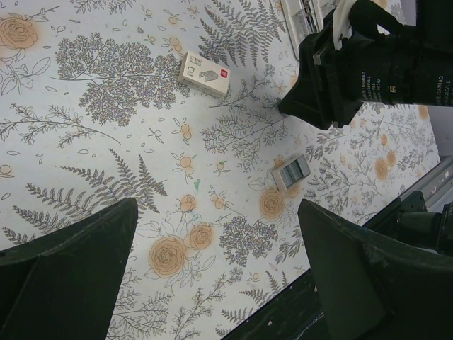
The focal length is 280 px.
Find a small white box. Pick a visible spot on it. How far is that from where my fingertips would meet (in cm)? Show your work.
Where the fingertips would meet: pixel (218, 206), depth ~ 14.9 cm
Small white box: pixel (200, 74), depth ~ 29.7 cm
Ahead = object depth - fingertip depth = 29.7 - 14.9 = 14.8 cm
Right of the fingertips ~ -2.0 cm
Down from the fingertips ~ -12.4 cm
Straight-line distance = sqrt(ahead**2 + right**2 + down**2) = sqrt(14.8**2 + (-2.0)**2 + (-12.4)**2) = 19.4 cm
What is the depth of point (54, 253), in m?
0.077
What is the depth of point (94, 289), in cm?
10.0
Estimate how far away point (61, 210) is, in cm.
23.6
